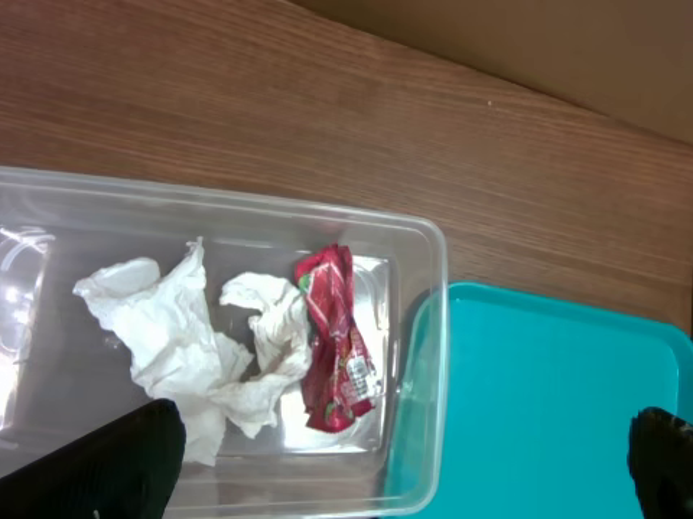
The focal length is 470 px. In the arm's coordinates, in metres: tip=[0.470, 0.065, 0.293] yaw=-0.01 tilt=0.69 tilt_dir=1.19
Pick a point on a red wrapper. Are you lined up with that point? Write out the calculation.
Red wrapper: pixel (338, 384)
Spot straight below the gripper: (306, 366)
Offset right in the image ≈ 0.023 m
Offset up in the image ≈ -0.013 m
Image right, in the arm's axes = (cos(yaw), sin(yaw)) = (cos(-0.01), sin(-0.01)) = (1.000, -0.010)
Image up, in the arm's axes = (-sin(yaw), cos(yaw)) = (0.010, 1.000)
Move = offset right * image right + offset up * image up = 0.023 * (1.000, -0.010) + (-0.013) * (0.010, 1.000) = (0.023, -0.013) m
Goal = tip + move = (0.470, 0.065) + (0.023, -0.013) = (0.493, 0.052) m
Distance to move = sqrt(0.023^2 + (-0.013)^2) = 0.026 m
Lined up (within 0.02 m)? 0.026 >= 0.02, so no
